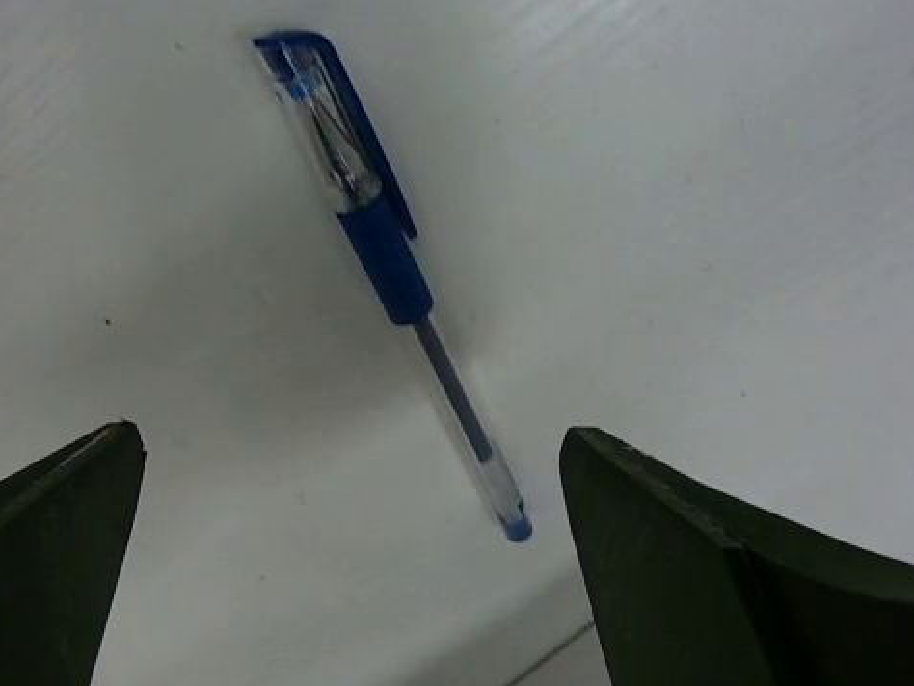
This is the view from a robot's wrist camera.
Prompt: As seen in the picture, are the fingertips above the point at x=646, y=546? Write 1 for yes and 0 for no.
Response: 1.

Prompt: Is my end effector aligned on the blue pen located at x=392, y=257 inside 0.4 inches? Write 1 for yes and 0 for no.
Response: 0

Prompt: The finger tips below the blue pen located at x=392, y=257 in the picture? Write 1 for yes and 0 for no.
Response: 1.

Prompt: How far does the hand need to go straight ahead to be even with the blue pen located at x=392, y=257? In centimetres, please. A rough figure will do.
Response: 3 centimetres along the approach axis.

